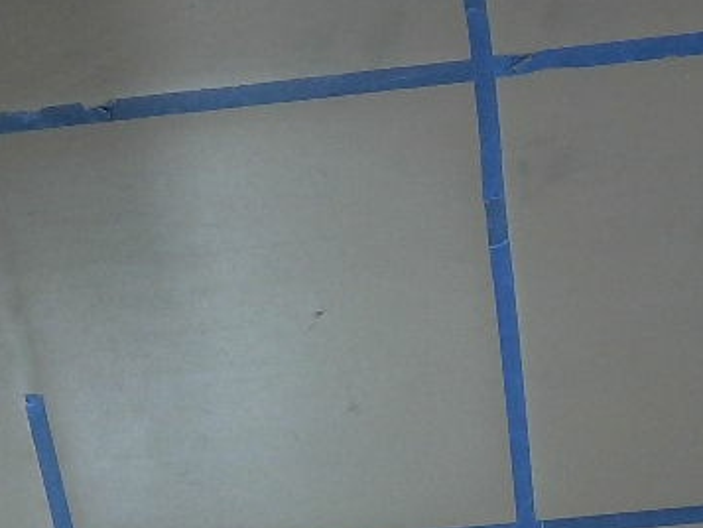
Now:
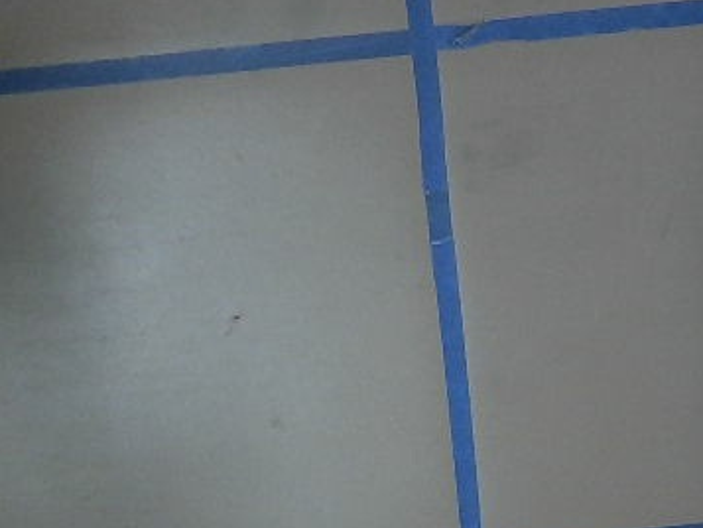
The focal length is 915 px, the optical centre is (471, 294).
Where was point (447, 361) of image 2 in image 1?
[504, 352]
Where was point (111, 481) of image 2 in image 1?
[207, 458]
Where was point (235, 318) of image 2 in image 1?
[318, 313]
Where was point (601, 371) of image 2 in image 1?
[642, 361]
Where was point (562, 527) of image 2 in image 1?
[607, 504]
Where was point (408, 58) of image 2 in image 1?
[471, 84]
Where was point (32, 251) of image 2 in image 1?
[144, 254]
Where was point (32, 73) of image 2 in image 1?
[148, 101]
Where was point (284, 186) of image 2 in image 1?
[362, 197]
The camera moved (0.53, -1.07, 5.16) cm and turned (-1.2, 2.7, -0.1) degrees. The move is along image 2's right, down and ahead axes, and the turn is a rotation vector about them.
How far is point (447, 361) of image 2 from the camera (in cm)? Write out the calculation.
Match in image 1: (504, 352)
Lens distortion: small
With the camera's turn undone = (504, 352) rotated by (1.2, -2.7, 0.1) degrees = (461, 333)
Shift in y = 333 - 361 = -28 px
Pixels from centre = 333 - 294 = 39 px
Depth = (focal length * move down - pixels from centre * move ahead) / shift = (915 * (-1.07) - 39 * 5.16) / (-28) = (-979.05 - 201.24) / (-28) = -1180.29 / (-28) = 42.2 cm
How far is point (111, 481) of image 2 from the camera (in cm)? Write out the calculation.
Match in image 1: (207, 458)
Lens distortion: small
With the camera's turn undone = (207, 458) rotated by (1.2, -2.7, 0.1) degrees = (160, 440)
Shift in x = 160 - 111 = 49 px
Pixels from centre = 160 - 471 = -311 px
Depth = (focal length * move right - pixels from centre * move ahead) / shift = (915 * 0.53 - (-311) * 5.16) / 49 = (484.95 - (-1604.76)) / 49 = 2089.71 / 49 = 42.6 cm
